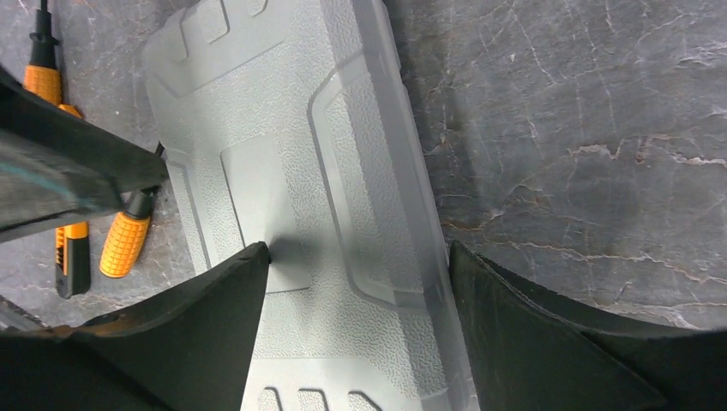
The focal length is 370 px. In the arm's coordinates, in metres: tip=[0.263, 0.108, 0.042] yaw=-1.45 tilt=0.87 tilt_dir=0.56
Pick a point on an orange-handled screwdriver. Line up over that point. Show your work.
Orange-handled screwdriver: pixel (41, 83)
Going straight down, the gripper lands at: (358, 249)
Gap right in the picture ≈ -0.281 m
Gap up in the picture ≈ 0.097 m
Picture right, in the arm's axes = (cos(yaw), sin(yaw)) = (cos(-1.45), sin(-1.45)) = (0.121, -0.993)
Picture up, in the arm's axes = (-sin(yaw), cos(yaw)) = (0.993, 0.121)
Move = gap right × picture right + gap up × picture up = -0.281 × (0.121, -0.993) + 0.097 × (0.993, 0.121) = (0.062, 0.291) m
Goal = tip + move = (0.263, 0.108) + (0.062, 0.291) = (0.325, 0.399) m
Length of the move = √(0.062² + 0.291²) = 0.298 m
Lined up to begin with (within 0.02 m)? 0.298 ≥ 0.02, so no
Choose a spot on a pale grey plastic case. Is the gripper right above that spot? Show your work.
Pale grey plastic case: pixel (279, 98)
Going straight down, the gripper lands at: (358, 249)
Gap right in the picture ≈ -0.024 m
Gap up in the picture ≈ 0.058 m
Picture right, in the arm's axes = (cos(yaw), sin(yaw)) = (cos(-1.45), sin(-1.45)) = (0.121, -0.993)
Picture up, in the arm's axes = (-sin(yaw), cos(yaw)) = (0.993, 0.121)
Move = gap right × picture right + gap up × picture up = -0.024 × (0.121, -0.993) + 0.058 × (0.993, 0.121) = (0.055, 0.031) m
Goal = tip + move = (0.263, 0.108) + (0.055, 0.031) = (0.318, 0.139) m
Length of the move = √(0.055² + 0.031²) = 0.063 m
Lined up (within 0.02 m)? 0.063 ≥ 0.02, so no
